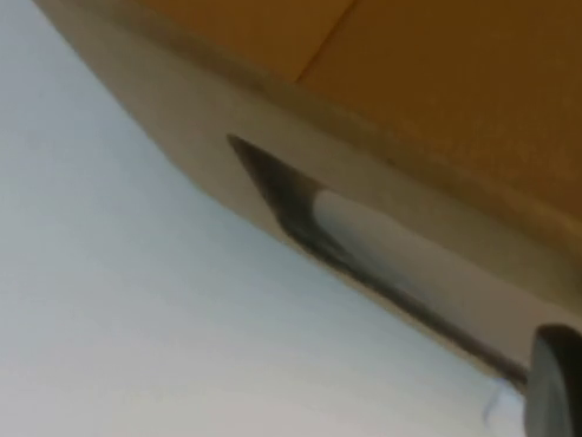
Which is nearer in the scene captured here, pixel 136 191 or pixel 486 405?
pixel 486 405

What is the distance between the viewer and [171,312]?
1.305 ft

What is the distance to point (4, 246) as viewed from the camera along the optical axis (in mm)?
431

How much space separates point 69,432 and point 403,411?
0.569ft

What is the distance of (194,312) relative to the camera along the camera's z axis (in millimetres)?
396

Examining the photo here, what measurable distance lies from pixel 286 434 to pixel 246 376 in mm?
37

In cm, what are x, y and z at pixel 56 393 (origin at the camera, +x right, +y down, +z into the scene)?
(-12.5, 9.4, 38.5)

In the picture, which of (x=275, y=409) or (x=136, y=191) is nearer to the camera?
(x=275, y=409)

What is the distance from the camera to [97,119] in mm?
464

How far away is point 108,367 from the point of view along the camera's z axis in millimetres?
388

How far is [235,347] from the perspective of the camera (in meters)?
0.384

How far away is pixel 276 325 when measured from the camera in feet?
1.268

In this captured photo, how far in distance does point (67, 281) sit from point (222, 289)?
9.1 centimetres

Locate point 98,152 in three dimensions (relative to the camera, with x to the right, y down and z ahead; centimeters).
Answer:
(-12.0, -4.1, 45.3)

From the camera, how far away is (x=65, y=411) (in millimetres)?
379

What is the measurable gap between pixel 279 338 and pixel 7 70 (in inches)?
10.61
